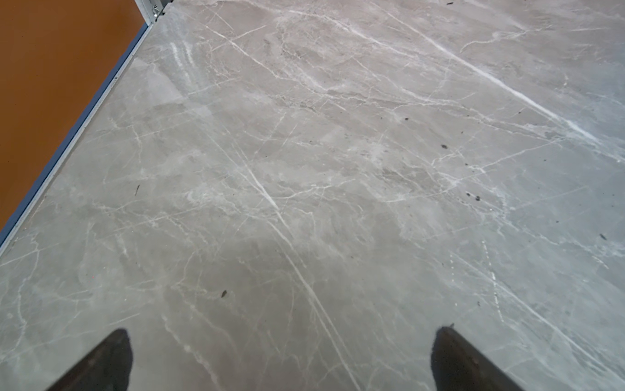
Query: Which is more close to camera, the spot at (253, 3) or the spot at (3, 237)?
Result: The spot at (3, 237)
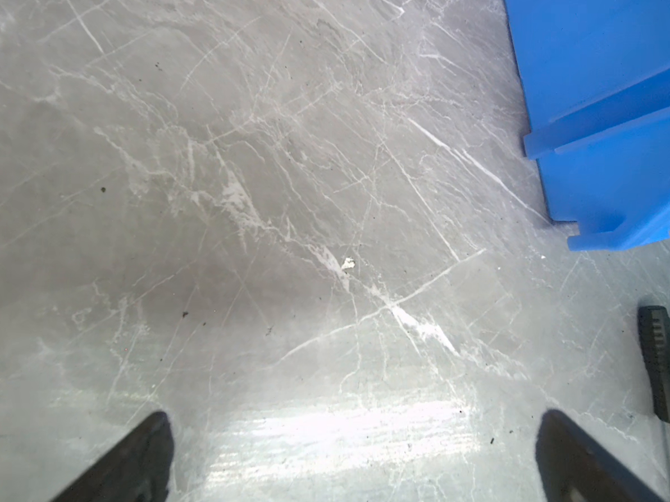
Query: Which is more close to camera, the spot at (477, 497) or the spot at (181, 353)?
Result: The spot at (181, 353)
